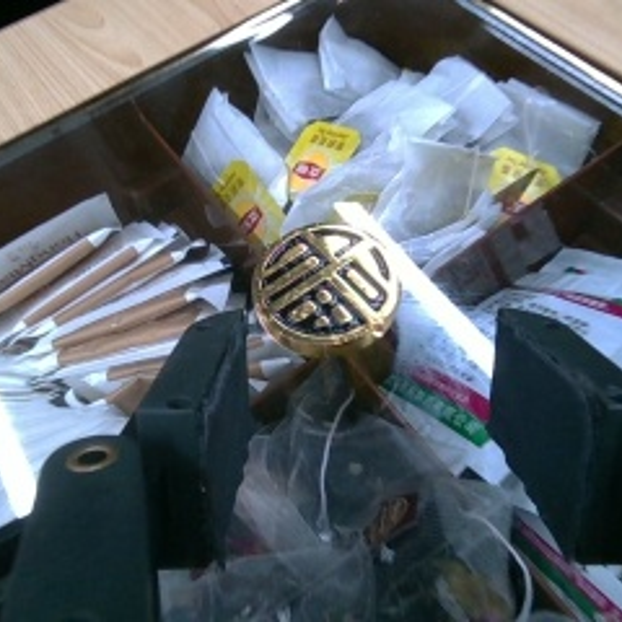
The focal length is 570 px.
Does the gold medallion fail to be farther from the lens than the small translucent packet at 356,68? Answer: yes
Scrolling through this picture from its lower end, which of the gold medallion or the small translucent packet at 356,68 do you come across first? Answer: the gold medallion
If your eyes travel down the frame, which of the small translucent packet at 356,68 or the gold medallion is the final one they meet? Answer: the gold medallion
